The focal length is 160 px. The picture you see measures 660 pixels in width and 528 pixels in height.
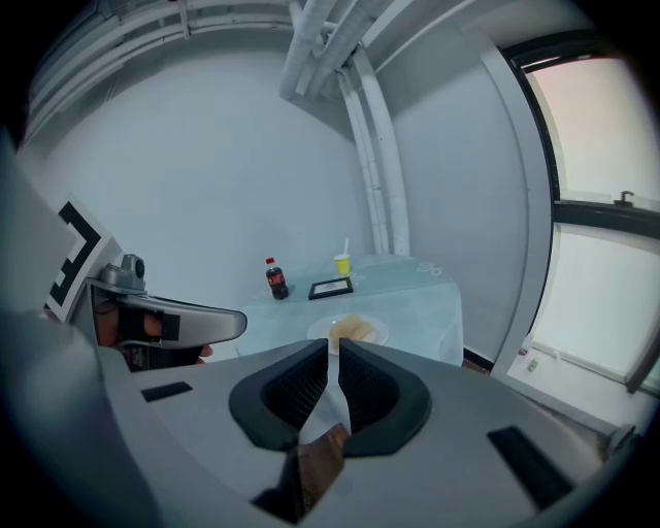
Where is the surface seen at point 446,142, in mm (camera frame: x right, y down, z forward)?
(549, -577, 529)

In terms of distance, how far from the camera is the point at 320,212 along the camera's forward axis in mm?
1055

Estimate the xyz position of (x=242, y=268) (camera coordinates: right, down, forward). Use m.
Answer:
(-0.553, 0.031, 0.904)

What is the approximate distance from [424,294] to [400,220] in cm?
46.0

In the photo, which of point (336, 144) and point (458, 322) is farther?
point (336, 144)

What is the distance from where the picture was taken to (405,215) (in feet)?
2.379

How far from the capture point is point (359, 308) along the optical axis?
41.1 centimetres

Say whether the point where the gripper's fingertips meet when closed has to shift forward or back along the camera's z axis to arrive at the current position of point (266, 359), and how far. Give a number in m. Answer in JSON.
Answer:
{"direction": "back", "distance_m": 0.037}

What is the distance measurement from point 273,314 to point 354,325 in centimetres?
28.7

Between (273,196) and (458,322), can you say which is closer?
(458,322)

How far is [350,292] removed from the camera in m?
0.508

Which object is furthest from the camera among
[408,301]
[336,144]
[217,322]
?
[336,144]

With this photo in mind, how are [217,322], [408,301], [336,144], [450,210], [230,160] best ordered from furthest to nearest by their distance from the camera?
[336,144] > [230,160] > [450,210] > [408,301] > [217,322]

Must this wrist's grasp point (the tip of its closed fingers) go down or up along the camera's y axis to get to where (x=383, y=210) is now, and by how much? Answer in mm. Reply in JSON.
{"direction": "up", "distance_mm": 350}

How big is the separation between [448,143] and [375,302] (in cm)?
80.9

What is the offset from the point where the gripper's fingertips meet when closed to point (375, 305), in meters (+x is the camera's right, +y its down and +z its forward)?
(0.129, 0.061, 0.300)

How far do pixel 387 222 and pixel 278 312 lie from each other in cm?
72.2

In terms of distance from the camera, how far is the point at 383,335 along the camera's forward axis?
0.283m

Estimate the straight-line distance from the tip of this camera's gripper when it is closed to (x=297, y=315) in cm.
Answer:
36.4

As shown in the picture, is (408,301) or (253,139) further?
(253,139)

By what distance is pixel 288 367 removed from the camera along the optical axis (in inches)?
2.50

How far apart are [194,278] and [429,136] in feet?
5.096

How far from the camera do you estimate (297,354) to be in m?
0.080

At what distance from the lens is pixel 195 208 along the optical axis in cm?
73.1

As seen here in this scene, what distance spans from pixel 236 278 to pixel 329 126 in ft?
4.216

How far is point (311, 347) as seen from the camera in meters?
0.094

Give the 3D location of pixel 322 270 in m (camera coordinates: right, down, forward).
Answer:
(-0.044, 0.036, 0.798)
